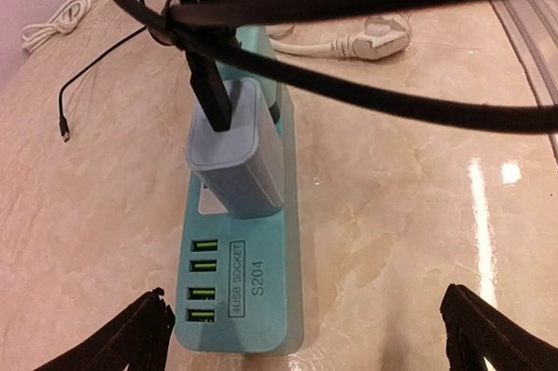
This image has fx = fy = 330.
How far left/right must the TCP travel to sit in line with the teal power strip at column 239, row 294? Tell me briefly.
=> About 2.5 centimeters left, I think.
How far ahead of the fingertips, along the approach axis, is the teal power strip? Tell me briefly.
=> Estimated 2.0 centimeters.
